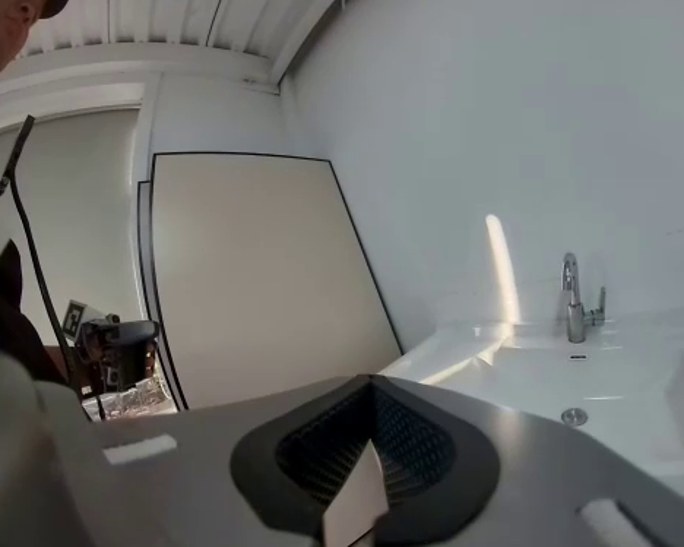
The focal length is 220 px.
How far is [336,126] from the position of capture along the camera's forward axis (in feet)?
3.738

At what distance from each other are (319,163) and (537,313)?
1249 millimetres

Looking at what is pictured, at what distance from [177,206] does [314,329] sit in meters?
0.722

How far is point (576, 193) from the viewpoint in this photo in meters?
0.388

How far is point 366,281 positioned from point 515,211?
0.714m

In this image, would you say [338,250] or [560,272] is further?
[338,250]

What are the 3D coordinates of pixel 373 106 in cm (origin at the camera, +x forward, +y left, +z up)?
(90.8, -13.0, 81.3)

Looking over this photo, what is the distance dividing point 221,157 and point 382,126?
2.462 feet

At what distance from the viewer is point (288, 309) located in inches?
33.74

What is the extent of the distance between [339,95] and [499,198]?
1.072m

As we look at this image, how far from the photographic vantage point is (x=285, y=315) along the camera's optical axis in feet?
2.768

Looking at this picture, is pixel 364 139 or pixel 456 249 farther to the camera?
pixel 364 139

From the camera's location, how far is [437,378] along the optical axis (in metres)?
0.540

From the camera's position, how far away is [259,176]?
0.971 metres

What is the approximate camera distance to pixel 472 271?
2.297 feet

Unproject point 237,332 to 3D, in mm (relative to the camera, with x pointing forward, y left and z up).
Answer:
(742, 366, -205)

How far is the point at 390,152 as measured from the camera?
0.889 metres

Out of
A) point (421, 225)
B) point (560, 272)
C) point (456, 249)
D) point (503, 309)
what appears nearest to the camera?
point (560, 272)

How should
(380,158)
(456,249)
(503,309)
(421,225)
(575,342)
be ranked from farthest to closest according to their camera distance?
(380,158) → (421,225) → (456,249) → (503,309) → (575,342)

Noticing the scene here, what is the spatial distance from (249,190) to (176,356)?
2.303ft

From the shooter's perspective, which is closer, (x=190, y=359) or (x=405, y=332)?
(x=190, y=359)

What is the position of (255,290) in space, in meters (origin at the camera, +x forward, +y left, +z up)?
(0.818, 0.326, -0.063)

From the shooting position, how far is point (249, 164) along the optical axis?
0.962 m
